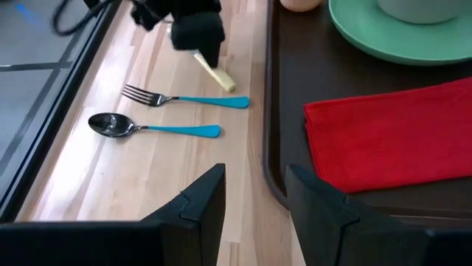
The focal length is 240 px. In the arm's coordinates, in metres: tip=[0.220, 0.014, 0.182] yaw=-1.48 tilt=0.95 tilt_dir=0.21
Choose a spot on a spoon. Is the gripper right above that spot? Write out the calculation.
Spoon: pixel (112, 125)
Going straight down, the gripper lands at: (276, 244)
Error right in the image ≈ -0.226 m
Error up in the image ≈ 0.164 m
Image right, in the arm's axes = (cos(yaw), sin(yaw)) = (cos(-1.48), sin(-1.48)) = (0.091, -0.996)
Image up, in the arm's axes = (-sin(yaw), cos(yaw)) = (0.996, 0.091)
Move = error right * image right + error up * image up = -0.226 * (0.091, -0.996) + 0.164 * (0.996, 0.091) = (0.143, 0.240) m
New position = tip + move = (0.220, 0.014) + (0.143, 0.240) = (0.363, 0.254) m
Distance to move = sqrt(0.143^2 + 0.240^2) = 0.279 m
Lined up (within 0.02 m)? 0.279 >= 0.02, so no
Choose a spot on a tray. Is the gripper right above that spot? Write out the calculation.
Tray: pixel (318, 70)
Going straight down, the gripper lands at: (276, 244)
Error right in the image ≈ 0.086 m
Error up in the image ≈ 0.237 m
Image right, in the arm's axes = (cos(yaw), sin(yaw)) = (cos(-1.48), sin(-1.48)) = (0.091, -0.996)
Image up, in the arm's axes = (-sin(yaw), cos(yaw)) = (0.996, 0.091)
Move = error right * image right + error up * image up = 0.086 * (0.091, -0.996) + 0.237 * (0.996, 0.091) = (0.244, -0.064) m
New position = tip + move = (0.220, 0.014) + (0.244, -0.064) = (0.464, -0.050) m
Distance to move = sqrt(0.244^2 + (-0.064)^2) = 0.252 m
Lined up (within 0.02 m)? 0.252 >= 0.02, so no
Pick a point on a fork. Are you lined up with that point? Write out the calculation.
Fork: pixel (151, 99)
Going straight down, the gripper lands at: (276, 244)
Error right in the image ≈ -0.180 m
Error up in the image ≈ 0.217 m
Image right, in the arm's axes = (cos(yaw), sin(yaw)) = (cos(-1.48), sin(-1.48)) = (0.091, -0.996)
Image up, in the arm's axes = (-sin(yaw), cos(yaw)) = (0.996, 0.091)
Move = error right * image right + error up * image up = -0.180 * (0.091, -0.996) + 0.217 * (0.996, 0.091) = (0.200, 0.199) m
New position = tip + move = (0.220, 0.014) + (0.200, 0.199) = (0.420, 0.213) m
Distance to move = sqrt(0.200^2 + 0.199^2) = 0.282 m
Lined up (within 0.02 m)? 0.282 >= 0.02, so no
